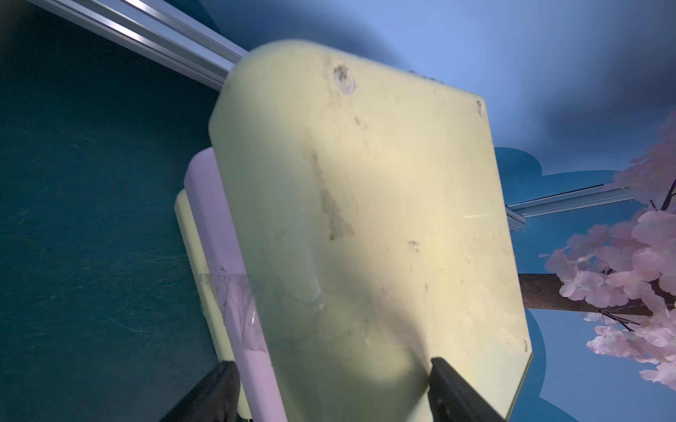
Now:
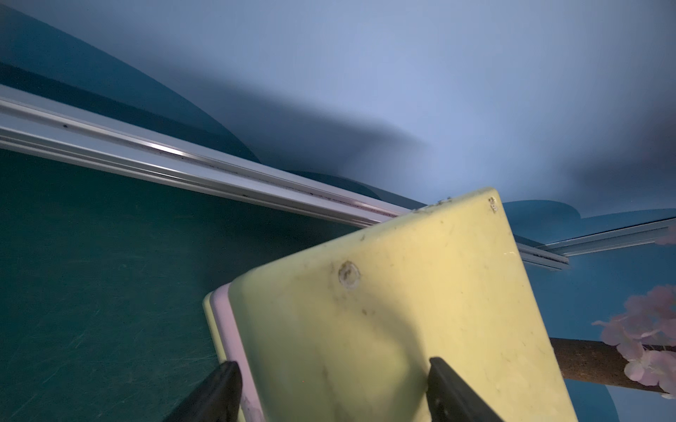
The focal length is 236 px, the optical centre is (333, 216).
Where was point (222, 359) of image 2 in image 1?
[191, 258]
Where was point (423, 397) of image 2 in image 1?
moved
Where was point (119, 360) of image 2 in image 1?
[73, 245]
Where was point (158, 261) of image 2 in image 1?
[117, 149]
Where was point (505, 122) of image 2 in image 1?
[492, 37]
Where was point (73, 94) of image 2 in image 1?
out of view
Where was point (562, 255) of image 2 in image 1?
[521, 216]
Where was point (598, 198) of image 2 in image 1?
[559, 150]
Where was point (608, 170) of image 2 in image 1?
[574, 115]
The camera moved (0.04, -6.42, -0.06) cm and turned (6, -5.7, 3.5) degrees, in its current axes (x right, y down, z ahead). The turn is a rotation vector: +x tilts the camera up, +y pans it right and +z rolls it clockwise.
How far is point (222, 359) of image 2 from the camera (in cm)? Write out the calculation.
Same point in image 1: (191, 258)
Lens distortion: small, but non-square pixels can throw off triangulation
Estimated depth: about 23.7 cm
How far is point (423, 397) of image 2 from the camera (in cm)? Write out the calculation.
Same point in image 1: it moved, so can't triangulate
Estimated depth: about 8.9 cm
